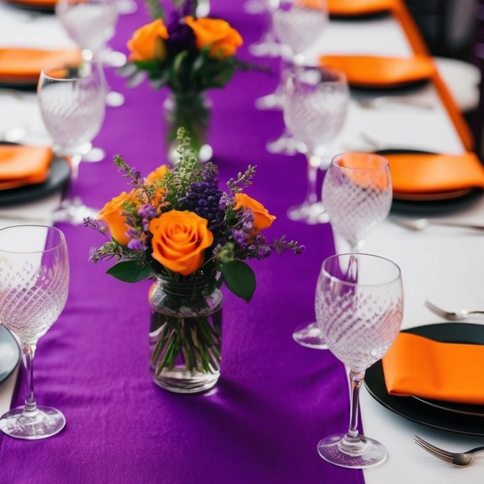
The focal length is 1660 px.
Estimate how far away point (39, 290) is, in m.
1.735
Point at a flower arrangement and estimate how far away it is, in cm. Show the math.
Pixel: (185, 257)
Edge pixels: (180, 129), (190, 389)
Apparent size = sqrt((190 - 180)**2 + (389 - 129)**2) = 260 px
Real size ~ 27.5 cm
Distance = focal length * real size / apparent size = 1660 * 27.5 / 260 = 175.6 cm
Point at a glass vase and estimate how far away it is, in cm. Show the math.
Pixel: (185, 335)
Edge pixels: (185, 282), (185, 393)
Apparent size = 393 - 282 = 111 px
Real size ~ 12.2 cm
Distance = focal length * real size / apparent size = 1660 * 12.2 / 111 = 182.5 cm
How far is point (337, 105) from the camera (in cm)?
218.0
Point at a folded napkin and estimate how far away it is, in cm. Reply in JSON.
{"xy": [7, 62], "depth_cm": 270.8}
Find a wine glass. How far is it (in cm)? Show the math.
Pixel: (29, 309)
Edge pixels: (26, 224), (32, 438)
Apparent size = sqrt((32 - 26)**2 + (438 - 224)**2) = 214 px
Real size ~ 22.4 cm
Distance = focal length * real size / apparent size = 1660 * 22.4 / 214 = 173.8 cm
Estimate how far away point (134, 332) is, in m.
1.964
